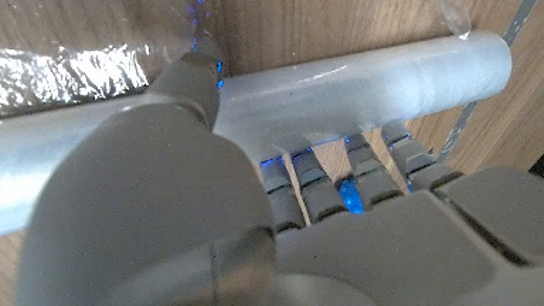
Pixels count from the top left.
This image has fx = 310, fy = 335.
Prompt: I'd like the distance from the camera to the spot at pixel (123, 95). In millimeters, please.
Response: 163

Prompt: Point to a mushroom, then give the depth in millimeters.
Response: mushroom not visible

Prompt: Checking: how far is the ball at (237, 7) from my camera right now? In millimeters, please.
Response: not found

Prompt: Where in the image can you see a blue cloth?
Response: blue cloth not found

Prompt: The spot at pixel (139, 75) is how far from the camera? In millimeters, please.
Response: 158

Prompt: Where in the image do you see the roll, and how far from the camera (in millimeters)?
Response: (407, 82), 173 millimeters

